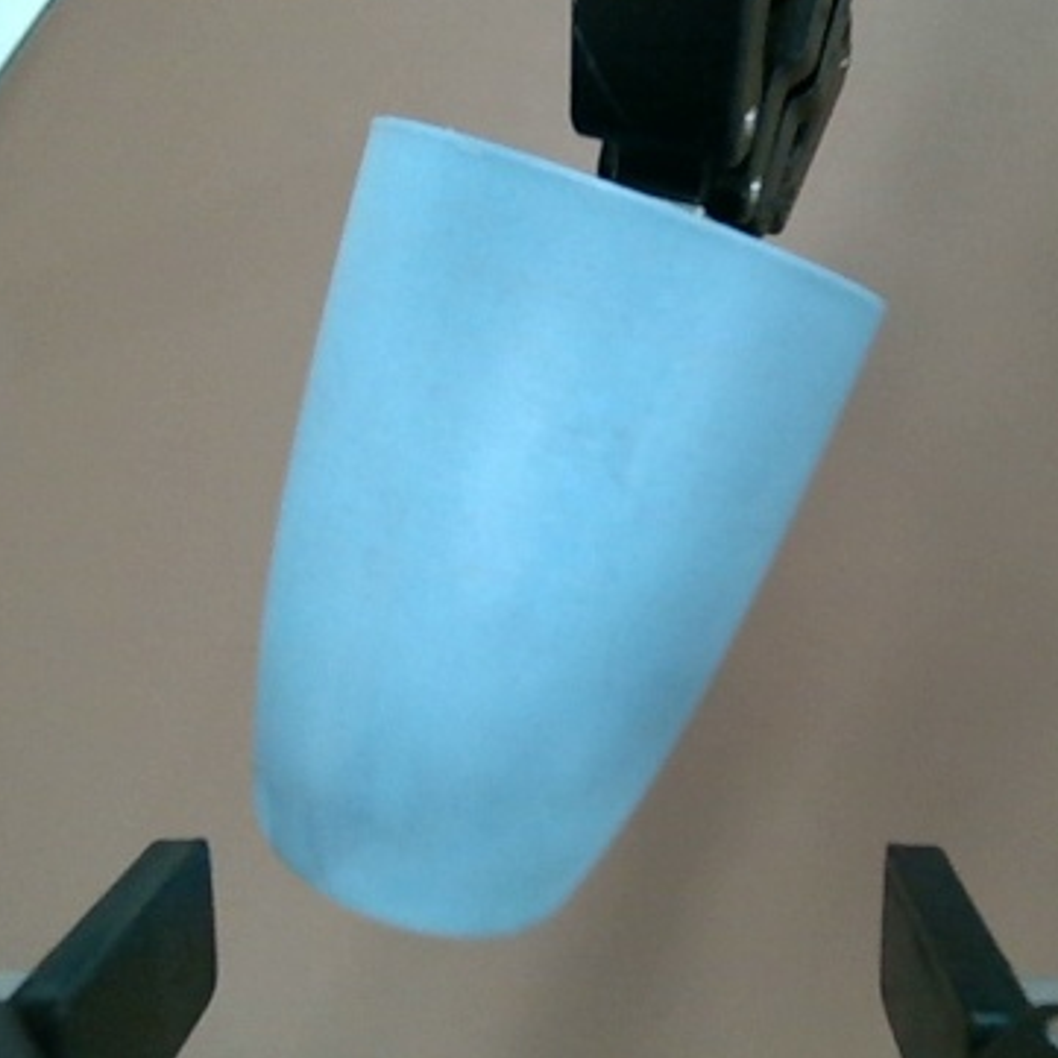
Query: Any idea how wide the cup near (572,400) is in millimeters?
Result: around 97 mm
